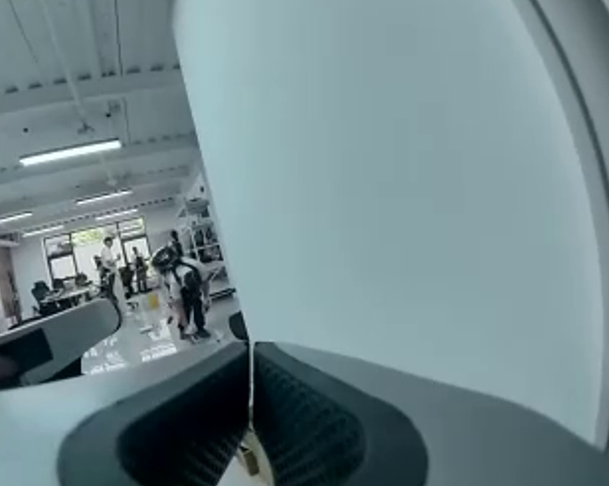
Is it the case that the point at <418, 147> lies farther from the camera than the point at <91, 210>? Answer in JSON.

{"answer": false}

Roughly how much farther back than the point at <36, 32> is the point at <105, 36>? In m, please. Answer in JSON.

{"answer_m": 0.4}

For the point at <74, 28> and the point at <451, 64>, whose distance to the camera is larger? Answer in JSON.

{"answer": "point at <74, 28>"}

please estimate depth for the point at <18, 56>
In m, please. Answer in JSON.

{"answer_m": 1.5}

How far apart are the point at <418, 147> and the point at <105, 36> in real space, point to point? In m, please. Answer in JSON.

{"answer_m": 2.7}

